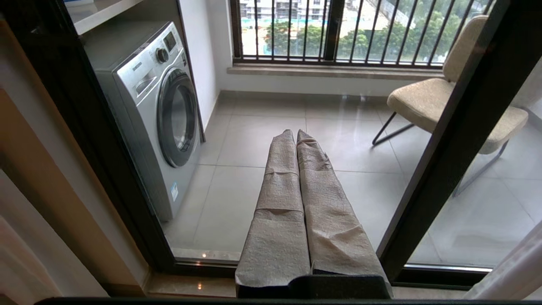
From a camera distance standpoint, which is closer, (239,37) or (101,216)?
(101,216)

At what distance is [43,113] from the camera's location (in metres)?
0.626

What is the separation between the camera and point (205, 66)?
1781mm

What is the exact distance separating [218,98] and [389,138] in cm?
124.3

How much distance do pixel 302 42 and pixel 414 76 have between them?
814mm

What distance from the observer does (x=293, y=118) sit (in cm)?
193.0

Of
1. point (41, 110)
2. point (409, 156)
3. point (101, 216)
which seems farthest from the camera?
point (409, 156)

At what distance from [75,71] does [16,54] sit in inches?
4.12

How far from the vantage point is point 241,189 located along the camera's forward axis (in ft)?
4.988

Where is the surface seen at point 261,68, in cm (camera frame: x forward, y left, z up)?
(200.1, 7.2, 66.3)

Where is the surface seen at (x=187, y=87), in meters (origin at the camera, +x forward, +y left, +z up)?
(1.350, 0.412, 0.355)

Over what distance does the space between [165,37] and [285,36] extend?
3.400 ft

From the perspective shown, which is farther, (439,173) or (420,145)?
(420,145)

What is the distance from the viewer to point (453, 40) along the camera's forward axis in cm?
182.2

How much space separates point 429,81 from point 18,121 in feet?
6.128

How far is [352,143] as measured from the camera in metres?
1.765

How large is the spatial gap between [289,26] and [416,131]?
112.1 cm

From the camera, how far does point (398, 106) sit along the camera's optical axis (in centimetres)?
151.3

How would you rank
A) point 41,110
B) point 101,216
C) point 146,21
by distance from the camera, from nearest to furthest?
1. point 41,110
2. point 101,216
3. point 146,21

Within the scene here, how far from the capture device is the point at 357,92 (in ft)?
6.680

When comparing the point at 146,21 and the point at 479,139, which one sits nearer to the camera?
the point at 479,139

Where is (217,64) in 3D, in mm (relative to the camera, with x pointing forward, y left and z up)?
(1996, 391, 693)

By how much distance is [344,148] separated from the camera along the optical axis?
1736 mm
